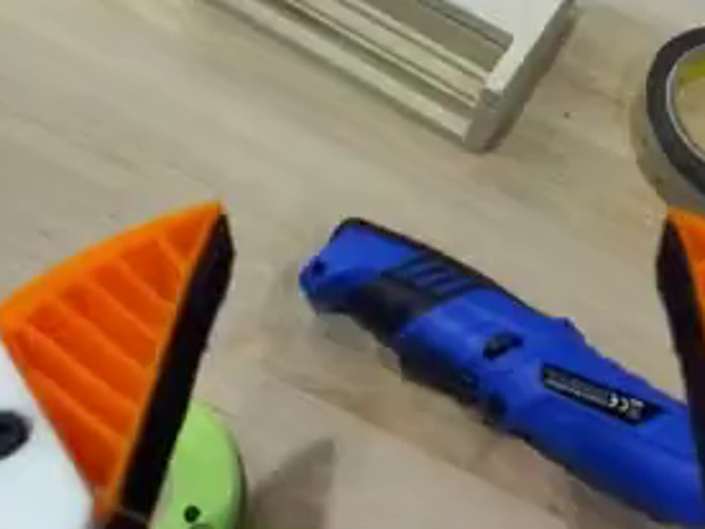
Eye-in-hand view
Find the distance between the point at [24, 113] and the camera. Roughly is fine.
around 46 centimetres
How far does the camera sit from the point at [522, 313]? Roughly is fine.
around 39 centimetres
Depth reading at the blue screwdriver seen at [509, 374]? Roughly is fine.
around 38 centimetres
